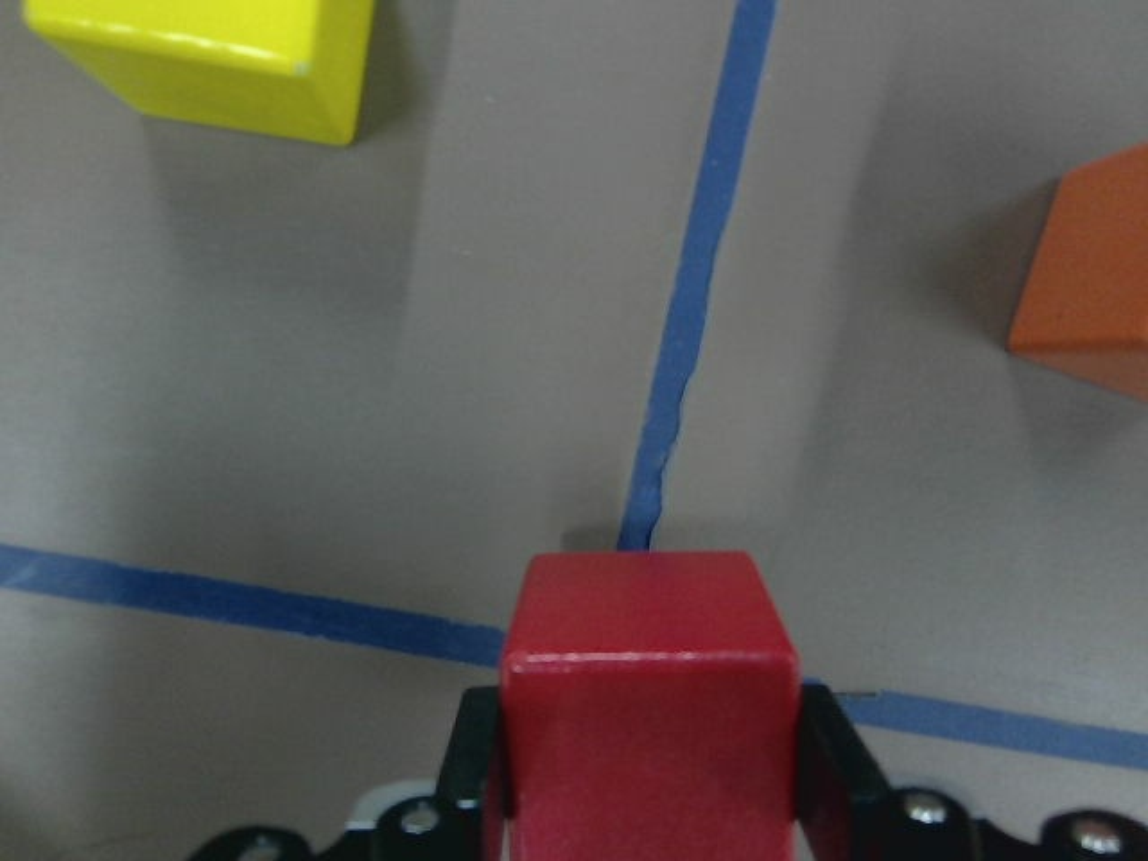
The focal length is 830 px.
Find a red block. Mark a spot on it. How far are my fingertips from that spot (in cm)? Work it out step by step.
Where the fingertips would meet: at (643, 732), depth ≈ 16.0 cm
Red block: at (652, 682), depth ≈ 13.4 cm
Ahead = object depth - fingertip depth = 13.4 - 16.0 = -2.6 cm
Right of the fingertips ≈ -0.1 cm
Down from the fingertips ≈ -1.7 cm
Total distance = √(ahead² + right² + down²) = √((-2.6)² + (-0.1)² + (-1.7)²) = 3.1 cm
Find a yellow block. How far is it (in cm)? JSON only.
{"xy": [273, 67], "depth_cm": 14.6}
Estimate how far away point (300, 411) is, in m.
0.196
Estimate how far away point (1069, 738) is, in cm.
22.1
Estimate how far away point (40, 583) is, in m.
0.192
